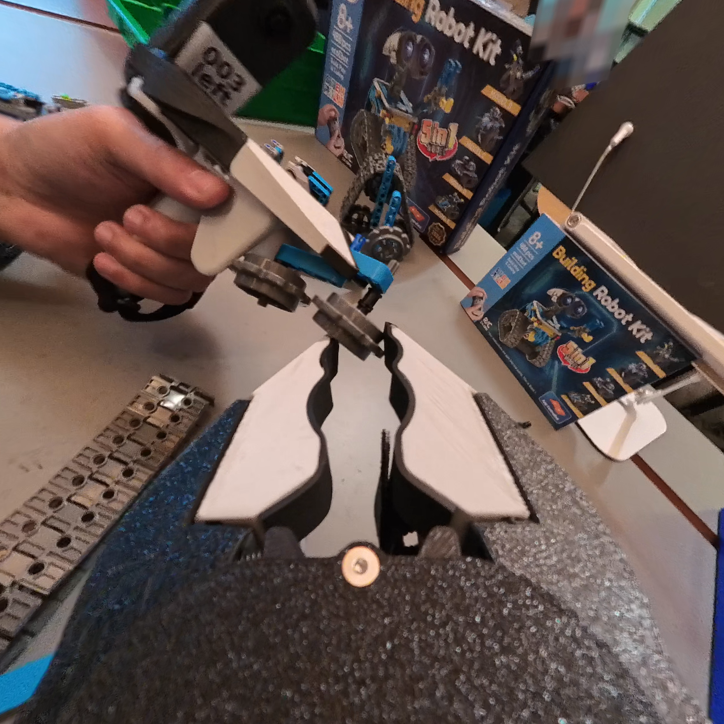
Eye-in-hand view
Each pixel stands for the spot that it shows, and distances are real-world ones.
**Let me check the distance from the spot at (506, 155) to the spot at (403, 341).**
It comes to 35.8 centimetres.

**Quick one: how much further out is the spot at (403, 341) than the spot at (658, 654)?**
The spot at (403, 341) is 7.6 centimetres farther back.

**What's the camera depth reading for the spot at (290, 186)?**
12.9 centimetres from the camera.

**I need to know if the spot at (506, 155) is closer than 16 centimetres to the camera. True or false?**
False

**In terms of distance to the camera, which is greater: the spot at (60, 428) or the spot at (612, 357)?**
The spot at (612, 357) is further away.

